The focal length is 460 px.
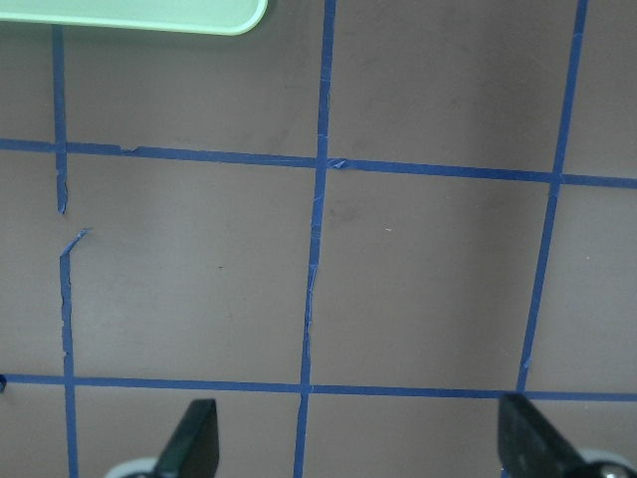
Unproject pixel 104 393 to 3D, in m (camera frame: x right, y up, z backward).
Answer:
(-0.224, -0.159, -0.479)

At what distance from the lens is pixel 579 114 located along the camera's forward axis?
44.7 cm

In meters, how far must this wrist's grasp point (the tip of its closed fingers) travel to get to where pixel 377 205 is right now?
0.312

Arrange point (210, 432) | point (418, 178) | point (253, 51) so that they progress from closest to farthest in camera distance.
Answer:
1. point (210, 432)
2. point (253, 51)
3. point (418, 178)

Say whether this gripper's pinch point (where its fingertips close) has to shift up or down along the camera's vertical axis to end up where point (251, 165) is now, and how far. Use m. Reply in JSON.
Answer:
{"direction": "up", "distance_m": 0.129}

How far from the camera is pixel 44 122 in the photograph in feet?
1.386

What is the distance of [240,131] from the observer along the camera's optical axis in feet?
1.421

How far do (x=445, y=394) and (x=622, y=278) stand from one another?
0.224 meters

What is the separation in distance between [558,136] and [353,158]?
20.2cm

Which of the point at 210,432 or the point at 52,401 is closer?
the point at 210,432

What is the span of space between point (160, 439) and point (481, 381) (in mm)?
350

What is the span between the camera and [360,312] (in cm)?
47.6

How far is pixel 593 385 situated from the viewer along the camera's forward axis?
51.0cm

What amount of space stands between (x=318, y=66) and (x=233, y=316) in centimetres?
25.6

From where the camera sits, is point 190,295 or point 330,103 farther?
point 190,295

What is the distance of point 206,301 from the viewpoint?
18.29 inches

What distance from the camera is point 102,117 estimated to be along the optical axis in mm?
424

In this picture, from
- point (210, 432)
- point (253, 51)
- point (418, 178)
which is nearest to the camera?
point (210, 432)

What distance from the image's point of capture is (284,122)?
1.423ft

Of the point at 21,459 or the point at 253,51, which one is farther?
the point at 21,459

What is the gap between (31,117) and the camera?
42.1 centimetres

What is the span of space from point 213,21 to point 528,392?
0.495 m

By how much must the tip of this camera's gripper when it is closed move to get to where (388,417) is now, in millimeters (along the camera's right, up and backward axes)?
(63, -135, -342)

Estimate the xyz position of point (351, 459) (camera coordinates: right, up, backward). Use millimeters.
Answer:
(35, -242, -511)

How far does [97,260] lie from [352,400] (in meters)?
0.299

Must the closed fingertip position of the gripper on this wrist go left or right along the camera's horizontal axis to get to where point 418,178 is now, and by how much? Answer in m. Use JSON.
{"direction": "right", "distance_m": 0.084}

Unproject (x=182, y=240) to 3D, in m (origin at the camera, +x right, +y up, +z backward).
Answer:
(-0.134, 0.000, -0.451)
